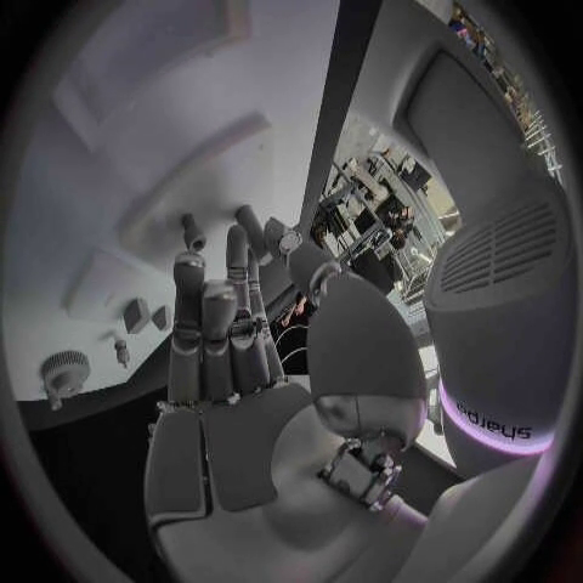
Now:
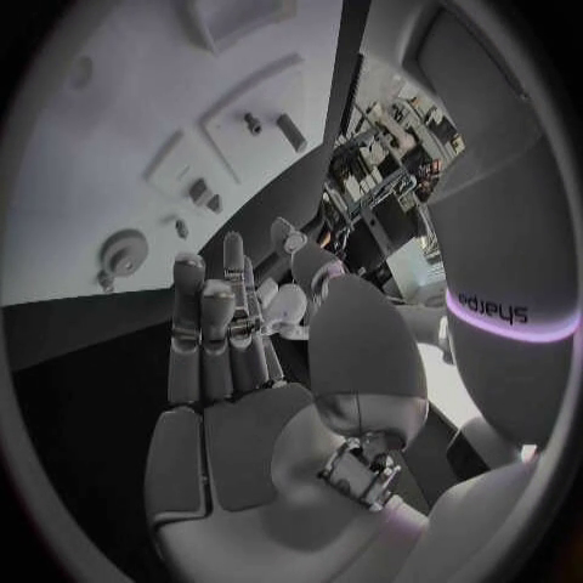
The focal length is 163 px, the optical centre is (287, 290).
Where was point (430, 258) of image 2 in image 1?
[408, 300]
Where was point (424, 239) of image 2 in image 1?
[401, 283]
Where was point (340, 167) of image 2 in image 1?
[318, 224]
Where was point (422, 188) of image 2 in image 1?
[396, 236]
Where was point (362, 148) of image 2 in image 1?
[339, 205]
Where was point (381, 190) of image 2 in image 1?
[359, 245]
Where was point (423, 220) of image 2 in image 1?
[398, 265]
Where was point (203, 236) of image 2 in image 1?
[158, 338]
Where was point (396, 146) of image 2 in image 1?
[371, 198]
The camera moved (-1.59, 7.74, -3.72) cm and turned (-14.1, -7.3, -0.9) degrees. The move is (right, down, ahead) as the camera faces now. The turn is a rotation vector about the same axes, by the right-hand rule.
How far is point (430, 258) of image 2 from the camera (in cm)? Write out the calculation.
Match in image 1: (408, 300)
Lens distortion: too large to triangulate
Depth ≈ 288.9 cm
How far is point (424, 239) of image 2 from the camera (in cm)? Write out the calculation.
Match in image 1: (401, 283)
Lens distortion: too large to triangulate
Depth ≈ 285.4 cm
